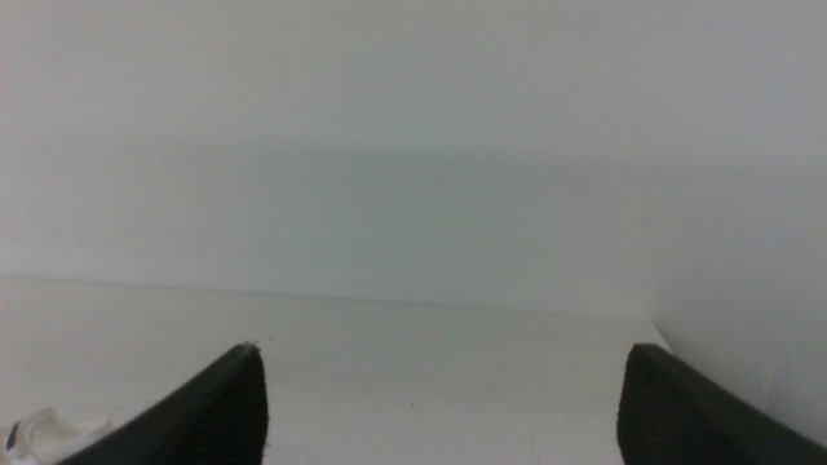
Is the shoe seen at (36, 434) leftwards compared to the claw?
yes
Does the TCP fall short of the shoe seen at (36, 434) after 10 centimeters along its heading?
yes
